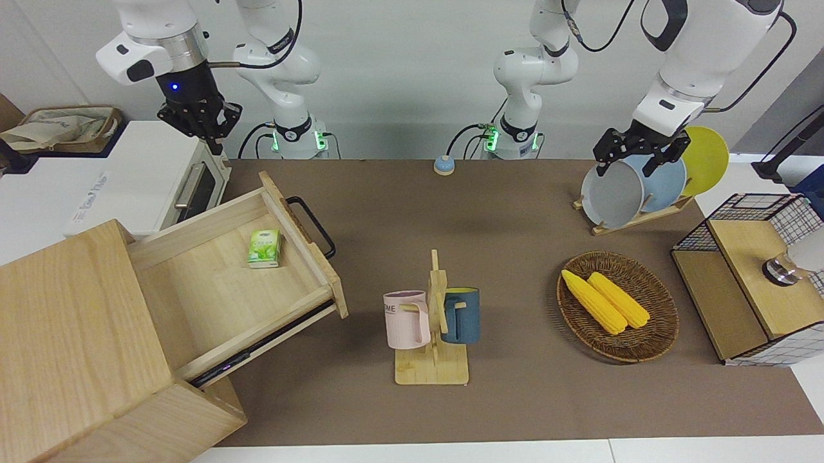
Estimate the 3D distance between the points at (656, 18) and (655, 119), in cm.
15.1
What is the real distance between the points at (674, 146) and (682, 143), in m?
0.018
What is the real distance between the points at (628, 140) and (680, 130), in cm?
7.5
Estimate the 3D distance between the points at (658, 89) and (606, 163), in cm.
16.4
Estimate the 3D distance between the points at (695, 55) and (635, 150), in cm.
18.8
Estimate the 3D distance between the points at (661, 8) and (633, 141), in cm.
20.4
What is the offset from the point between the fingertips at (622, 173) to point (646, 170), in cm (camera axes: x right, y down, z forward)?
4.4, -0.4, -0.7
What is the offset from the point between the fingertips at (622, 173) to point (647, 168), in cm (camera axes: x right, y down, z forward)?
4.3, -0.7, -1.3
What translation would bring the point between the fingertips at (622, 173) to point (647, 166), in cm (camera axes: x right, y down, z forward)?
4.3, -1.2, -1.3
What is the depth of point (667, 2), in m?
0.560
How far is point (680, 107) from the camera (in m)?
0.578
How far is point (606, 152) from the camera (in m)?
0.708
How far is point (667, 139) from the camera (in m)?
0.651
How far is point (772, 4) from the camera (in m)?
0.476
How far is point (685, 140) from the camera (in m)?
0.686
